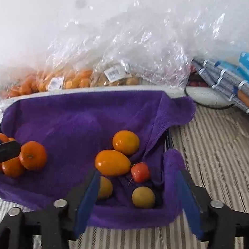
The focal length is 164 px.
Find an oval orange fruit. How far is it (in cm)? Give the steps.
Position in the image: (112, 162)
Edges: (110, 149), (114, 176)
Size in pixels = √((114 - 110)² + (176 - 149)²) = 27 px
True size ≈ 3.1 cm
Distance from the camera = focal length × true size / size in pixels = 164 × 3.1 / 27 = 18.8 cm
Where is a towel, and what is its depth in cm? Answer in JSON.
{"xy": [82, 122], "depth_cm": 27.4}
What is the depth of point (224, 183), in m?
0.181
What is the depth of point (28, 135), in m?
0.263
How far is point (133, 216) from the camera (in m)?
0.134
